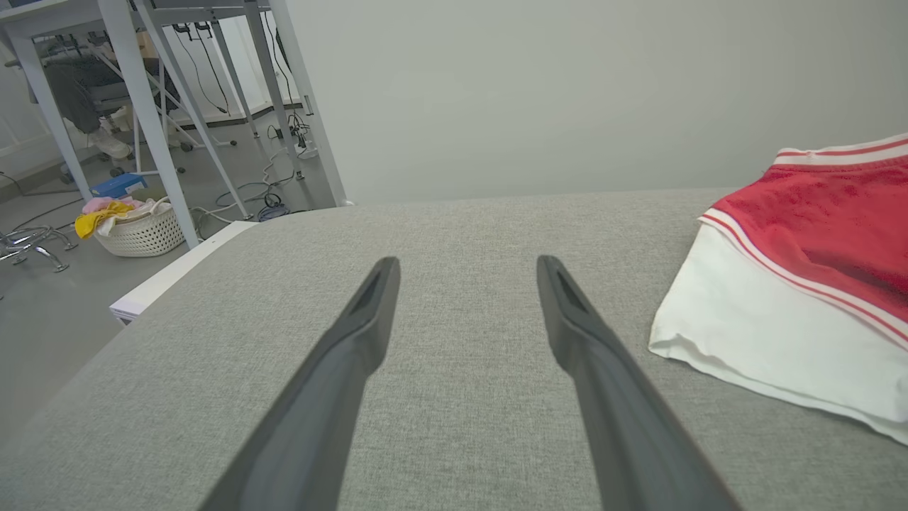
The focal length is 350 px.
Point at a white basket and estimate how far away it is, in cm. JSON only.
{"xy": [143, 236], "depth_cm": 108.1}
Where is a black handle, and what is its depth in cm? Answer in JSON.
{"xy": [657, 476], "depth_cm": 5.0}
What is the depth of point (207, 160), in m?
2.021
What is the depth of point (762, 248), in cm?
24.8
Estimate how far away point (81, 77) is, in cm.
174.8
